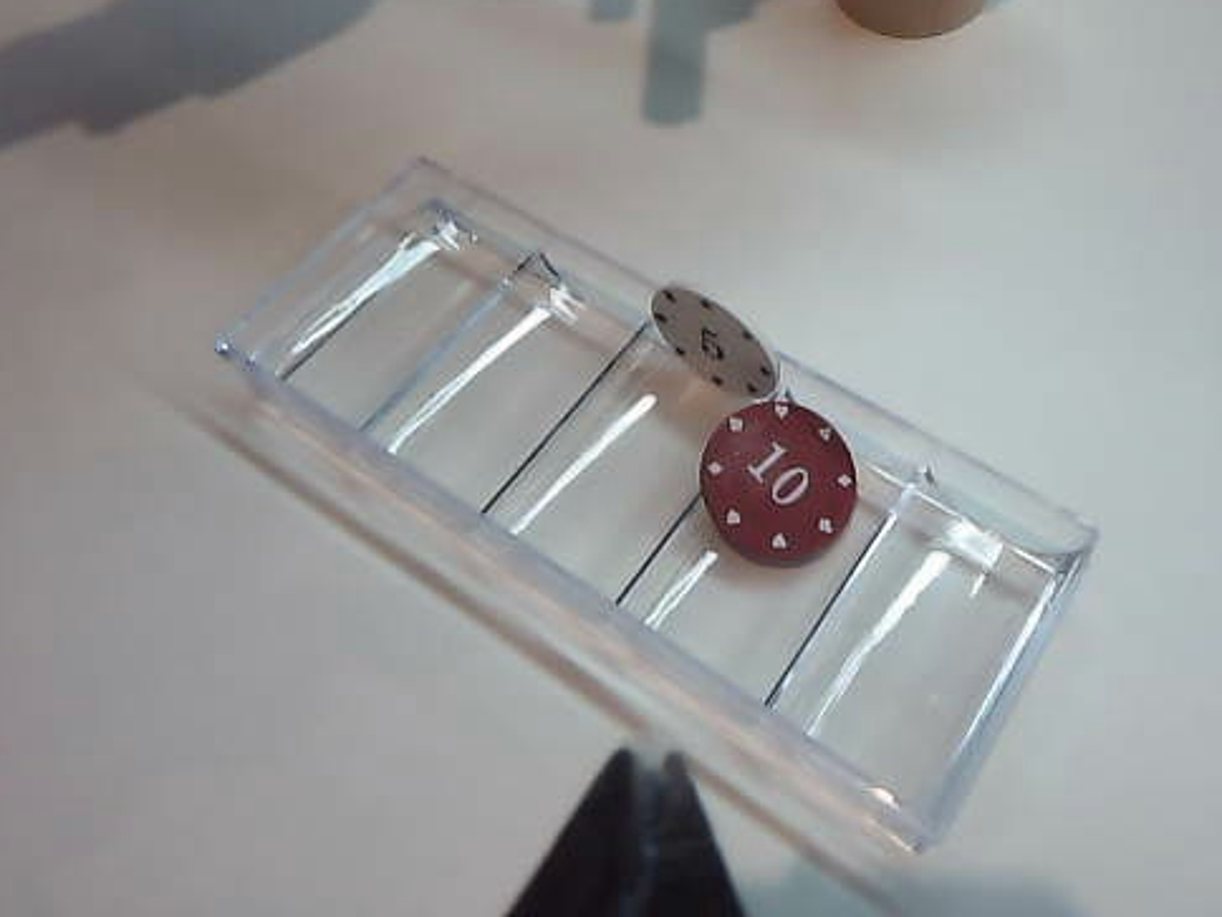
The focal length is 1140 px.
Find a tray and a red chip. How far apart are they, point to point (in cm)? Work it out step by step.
Tray: pixel (438, 501), depth ≈ 28.8 cm
Red chip: pixel (778, 483), depth ≈ 27.4 cm
Gap in the image plane ≈ 8.5 cm
Depth gap = 28.8 - 27.4 = 1.4 cm
Total distance = sqrt(gap in the image plane^2 + depth gap^2) = sqrt(8.5^2 + 1.4^2) = 8.6 cm
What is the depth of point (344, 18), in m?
0.39
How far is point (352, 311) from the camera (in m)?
0.32
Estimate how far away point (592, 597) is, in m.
0.27
